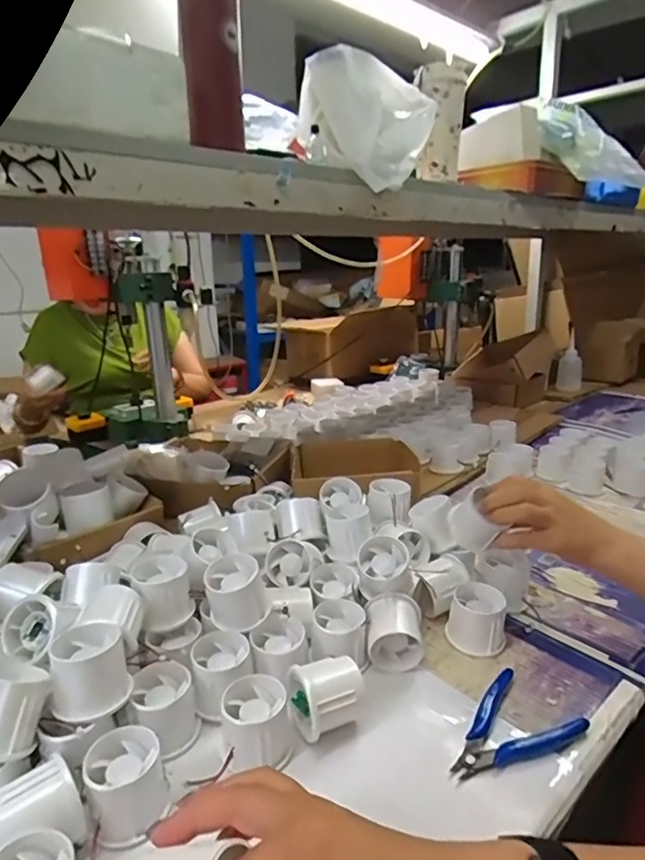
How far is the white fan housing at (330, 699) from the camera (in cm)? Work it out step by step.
Edges: (317, 660), (316, 741)
Real size ≈ 6.8 cm
Apparent size = √((317 − 316)² + (741 − 660)²) = 81 px
Focal length ≈ 550 px
Distance = focal length × real size / apparent size = 550 × 6.8 / 81 = 46.2 cm
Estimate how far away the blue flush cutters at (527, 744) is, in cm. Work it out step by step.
Edges: (512, 675), (450, 771)
Real size ≈ 9.6 cm
Apparent size = √((512 − 450)² + (771 − 675)²) = 114 px
Distance = focal length × real size / apparent size = 550 × 9.6 / 114 = 46.3 cm
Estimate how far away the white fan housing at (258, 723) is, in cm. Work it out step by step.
Edges: (258, 674), (258, 767)
Real size ≈ 7.4 cm
Apparent size = 767 − 674 = 93 px
Distance = focal length × real size / apparent size = 550 × 7.4 / 93 = 43.8 cm
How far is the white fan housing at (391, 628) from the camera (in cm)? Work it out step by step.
Edges: (395, 593), (395, 673)
Real size ≈ 7.7 cm
Apparent size = 673 − 593 = 80 px
Distance = focal length × real size / apparent size = 550 × 7.7 / 80 = 52.9 cm
